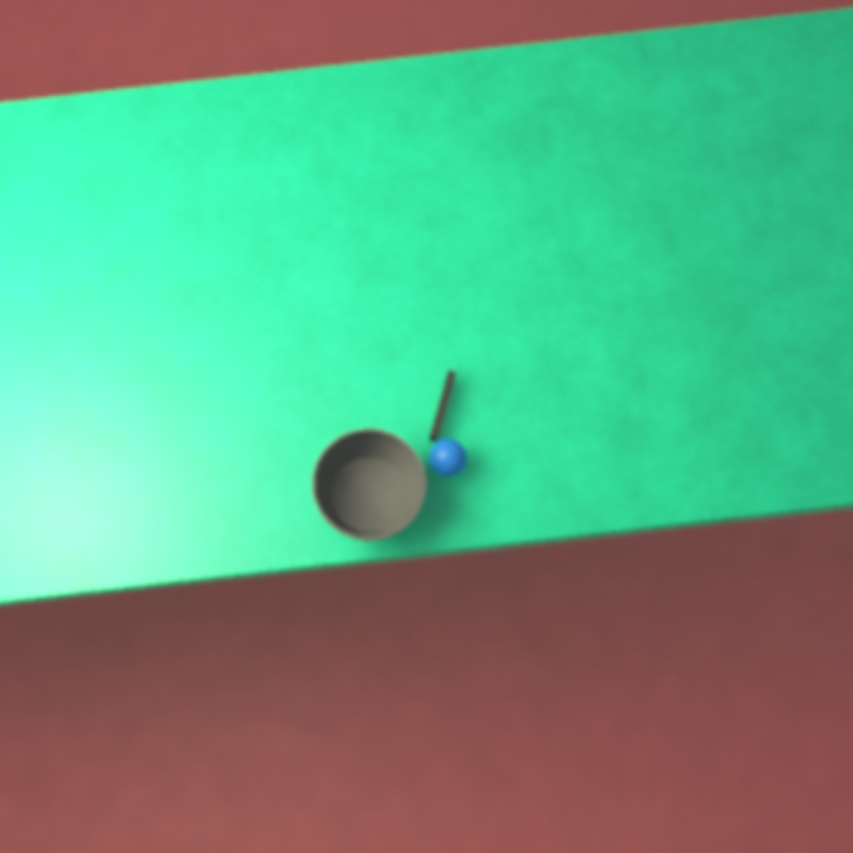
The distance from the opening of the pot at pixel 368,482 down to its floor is 0.053 m.
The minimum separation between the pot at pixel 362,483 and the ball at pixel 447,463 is 0.018 m.
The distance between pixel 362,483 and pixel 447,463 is 0.097 m.
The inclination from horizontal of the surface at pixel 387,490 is 0 deg.
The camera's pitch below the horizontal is 74 deg.
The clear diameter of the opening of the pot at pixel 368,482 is 0.111 m.
